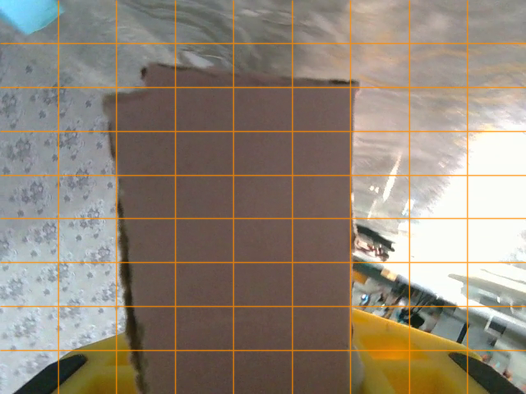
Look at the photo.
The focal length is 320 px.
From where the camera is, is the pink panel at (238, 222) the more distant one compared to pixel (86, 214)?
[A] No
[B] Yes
A
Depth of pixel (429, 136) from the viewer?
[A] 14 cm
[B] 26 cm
A
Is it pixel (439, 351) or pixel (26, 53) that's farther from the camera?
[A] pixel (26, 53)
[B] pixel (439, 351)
A
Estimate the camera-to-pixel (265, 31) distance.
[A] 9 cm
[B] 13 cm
B
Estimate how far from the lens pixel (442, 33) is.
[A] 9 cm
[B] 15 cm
A
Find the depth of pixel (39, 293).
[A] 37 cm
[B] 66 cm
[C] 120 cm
B
